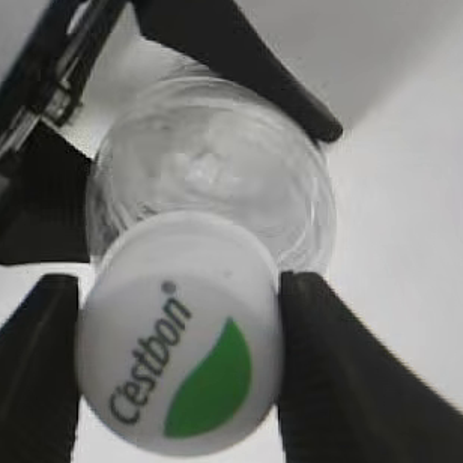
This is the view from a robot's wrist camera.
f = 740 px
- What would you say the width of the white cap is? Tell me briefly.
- Somewhere near 1.2 in.
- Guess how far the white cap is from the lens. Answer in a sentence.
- It's 4.1 in away.
